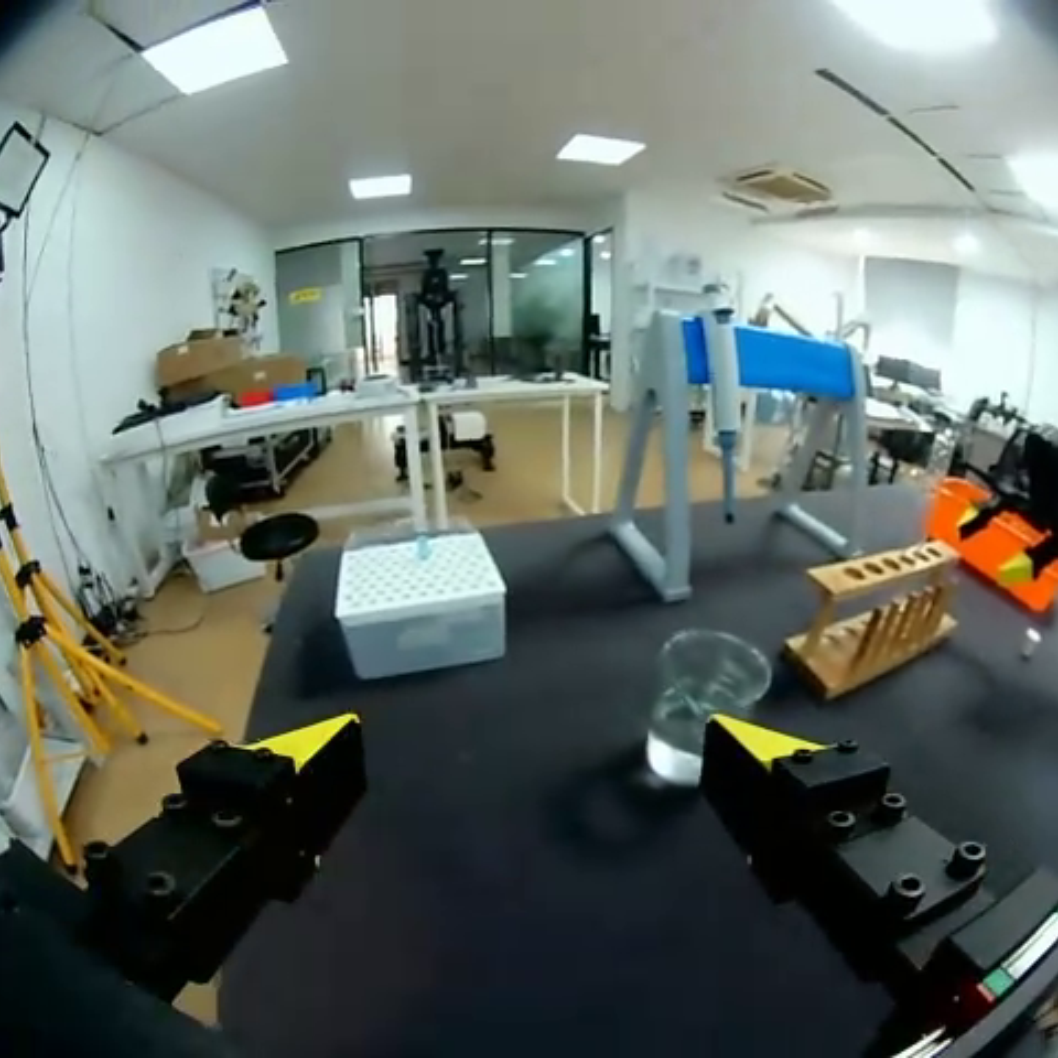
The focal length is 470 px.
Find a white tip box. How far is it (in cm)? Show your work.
Location: (422, 598)
Endpoints: (338, 616), (504, 591)
Span in pixels = √((504 - 338)² + (616 - 591)²) = 168 px
Actual span ≈ 12.5 cm
Distance = focal length × actual span / span in pixels = 470 × 12.5 / 168 = 35.0 cm
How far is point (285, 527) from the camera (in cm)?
157.6
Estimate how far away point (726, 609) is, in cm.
43.3
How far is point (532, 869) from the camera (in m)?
0.216
